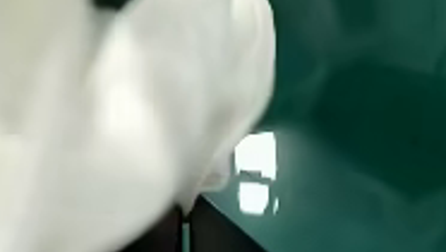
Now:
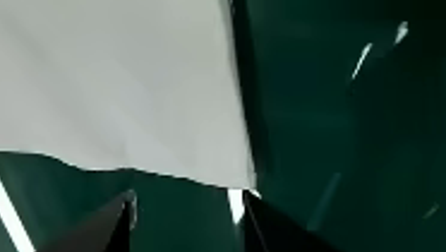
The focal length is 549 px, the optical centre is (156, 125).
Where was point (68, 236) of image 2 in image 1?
on the gripper
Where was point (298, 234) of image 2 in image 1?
on the gripper
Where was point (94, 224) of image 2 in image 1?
on the gripper
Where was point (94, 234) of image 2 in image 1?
on the gripper
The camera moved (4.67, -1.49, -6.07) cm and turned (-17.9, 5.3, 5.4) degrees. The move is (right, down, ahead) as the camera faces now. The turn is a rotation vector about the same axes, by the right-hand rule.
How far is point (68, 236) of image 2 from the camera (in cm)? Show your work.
Match in image 1: it moves with the camera, so can't triangulate
Depth ≈ 13.2 cm
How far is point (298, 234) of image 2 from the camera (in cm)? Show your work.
Match in image 1: it moves with the camera, so can't triangulate
Depth ≈ 13.2 cm
